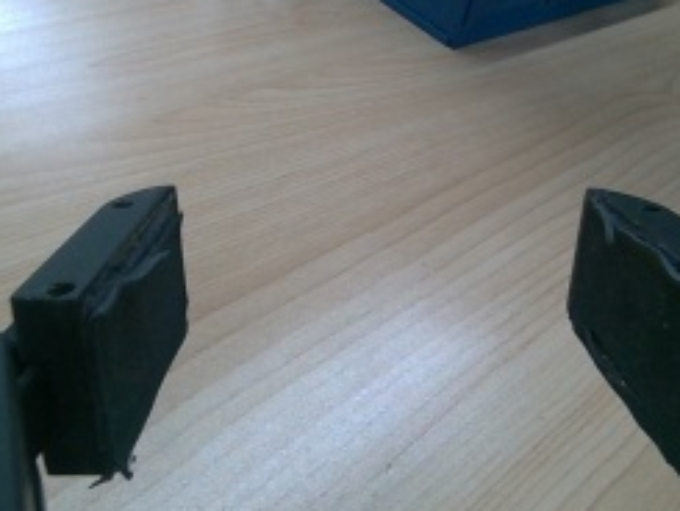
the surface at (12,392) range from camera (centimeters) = 6.5
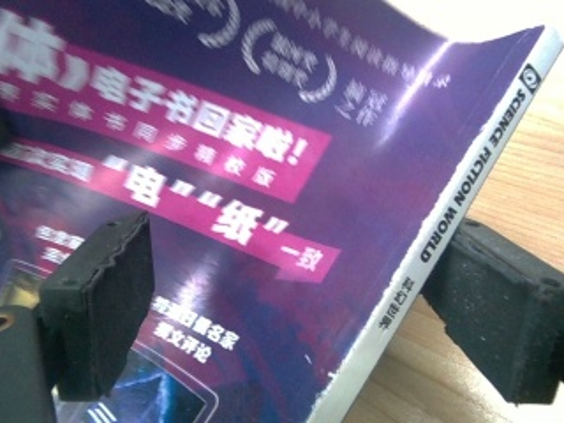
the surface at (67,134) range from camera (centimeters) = 12.0
